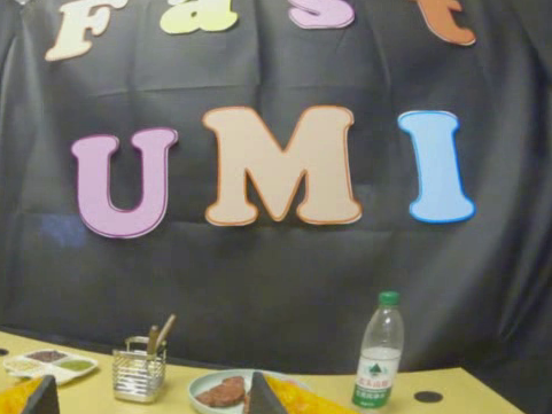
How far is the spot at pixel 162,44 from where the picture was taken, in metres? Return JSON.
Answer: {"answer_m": 0.967}
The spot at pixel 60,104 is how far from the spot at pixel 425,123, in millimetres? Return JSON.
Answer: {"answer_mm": 1033}
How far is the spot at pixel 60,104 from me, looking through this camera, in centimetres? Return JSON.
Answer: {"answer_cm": 96.3}
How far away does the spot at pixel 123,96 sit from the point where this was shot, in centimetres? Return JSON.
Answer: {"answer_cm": 95.2}
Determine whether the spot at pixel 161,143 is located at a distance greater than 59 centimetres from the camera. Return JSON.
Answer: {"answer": true}
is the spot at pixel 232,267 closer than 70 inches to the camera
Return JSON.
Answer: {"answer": true}
